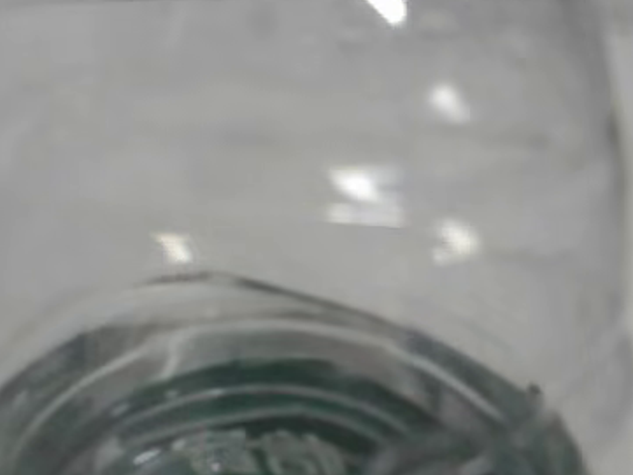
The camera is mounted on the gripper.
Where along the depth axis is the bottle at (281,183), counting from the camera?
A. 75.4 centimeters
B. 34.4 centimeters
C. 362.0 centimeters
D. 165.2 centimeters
B
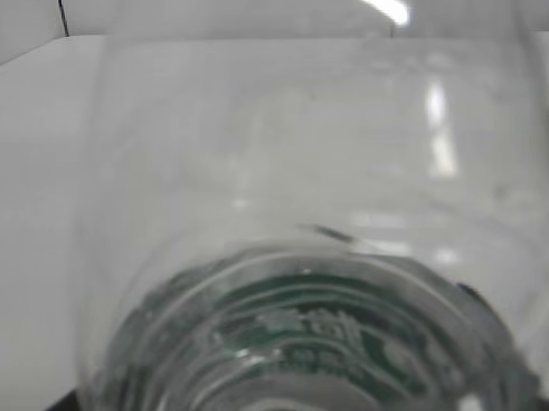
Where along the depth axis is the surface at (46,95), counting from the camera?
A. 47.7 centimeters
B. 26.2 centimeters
A
